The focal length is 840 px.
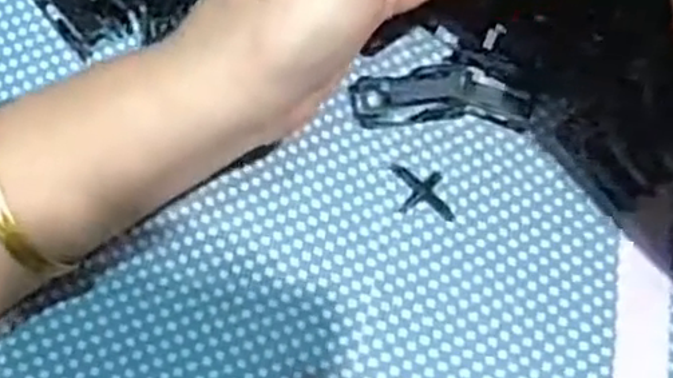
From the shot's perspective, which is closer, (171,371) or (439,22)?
(171,371)

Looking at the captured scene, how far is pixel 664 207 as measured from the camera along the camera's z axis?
1.045ft

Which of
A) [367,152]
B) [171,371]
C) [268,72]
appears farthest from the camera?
[367,152]

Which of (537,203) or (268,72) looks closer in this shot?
(268,72)

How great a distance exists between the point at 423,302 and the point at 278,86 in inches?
4.23

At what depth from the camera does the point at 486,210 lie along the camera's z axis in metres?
0.313

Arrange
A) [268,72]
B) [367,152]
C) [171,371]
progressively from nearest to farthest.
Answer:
[268,72] < [171,371] < [367,152]

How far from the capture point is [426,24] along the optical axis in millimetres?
333

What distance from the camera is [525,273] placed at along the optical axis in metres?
0.307

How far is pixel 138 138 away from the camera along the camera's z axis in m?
0.232

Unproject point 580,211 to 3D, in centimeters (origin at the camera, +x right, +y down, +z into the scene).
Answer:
(8.9, 0.8, 31.6)

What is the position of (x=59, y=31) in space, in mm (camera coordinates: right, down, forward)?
(-108, -62, 321)

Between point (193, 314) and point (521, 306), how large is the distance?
116 millimetres

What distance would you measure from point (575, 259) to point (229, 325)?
12.7 centimetres

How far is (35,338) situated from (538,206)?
187 millimetres

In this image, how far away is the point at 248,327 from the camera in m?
0.292

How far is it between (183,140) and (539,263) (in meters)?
0.143

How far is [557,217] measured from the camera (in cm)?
31.5

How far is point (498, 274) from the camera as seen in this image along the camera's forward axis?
30.5 centimetres

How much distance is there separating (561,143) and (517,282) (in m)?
0.057

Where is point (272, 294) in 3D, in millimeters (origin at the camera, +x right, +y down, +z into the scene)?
(-23, 37, 296)

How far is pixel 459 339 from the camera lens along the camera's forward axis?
297mm

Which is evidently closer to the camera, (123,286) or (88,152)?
(88,152)
